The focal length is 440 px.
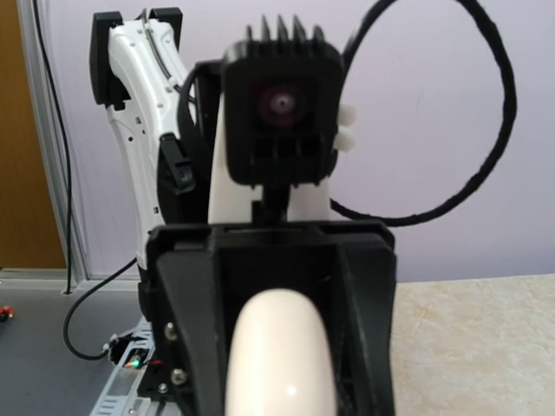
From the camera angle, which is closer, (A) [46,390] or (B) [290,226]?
(B) [290,226]

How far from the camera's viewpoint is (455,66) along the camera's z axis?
0.652 meters

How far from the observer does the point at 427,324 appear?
61.2 centimetres

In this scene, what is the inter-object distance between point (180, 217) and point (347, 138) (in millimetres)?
151

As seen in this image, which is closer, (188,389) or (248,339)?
(248,339)

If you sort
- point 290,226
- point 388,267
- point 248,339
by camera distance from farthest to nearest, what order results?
point 290,226
point 388,267
point 248,339

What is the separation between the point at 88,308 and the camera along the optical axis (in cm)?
70.6

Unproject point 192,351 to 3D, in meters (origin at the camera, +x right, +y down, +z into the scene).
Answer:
(-0.023, 0.041, 0.122)

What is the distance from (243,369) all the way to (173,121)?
26.8 centimetres

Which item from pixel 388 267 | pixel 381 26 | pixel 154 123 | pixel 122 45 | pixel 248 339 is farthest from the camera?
pixel 381 26

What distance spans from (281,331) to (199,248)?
0.073 metres

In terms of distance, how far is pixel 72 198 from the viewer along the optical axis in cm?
75.2

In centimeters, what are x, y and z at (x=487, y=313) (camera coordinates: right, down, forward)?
(32.5, 15.9, 62.2)

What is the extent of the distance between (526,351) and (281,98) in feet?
1.870

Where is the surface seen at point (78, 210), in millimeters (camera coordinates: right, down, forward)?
(-355, 3, 769)

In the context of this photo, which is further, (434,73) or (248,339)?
(434,73)

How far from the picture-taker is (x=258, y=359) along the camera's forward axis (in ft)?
0.315

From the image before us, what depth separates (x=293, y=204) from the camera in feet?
0.600

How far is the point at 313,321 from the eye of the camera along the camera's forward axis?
0.108 metres

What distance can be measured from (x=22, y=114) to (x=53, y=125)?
0.697 m

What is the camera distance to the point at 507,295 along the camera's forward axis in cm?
66.2

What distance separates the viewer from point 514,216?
28.95 inches

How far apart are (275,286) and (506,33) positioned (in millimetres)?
668
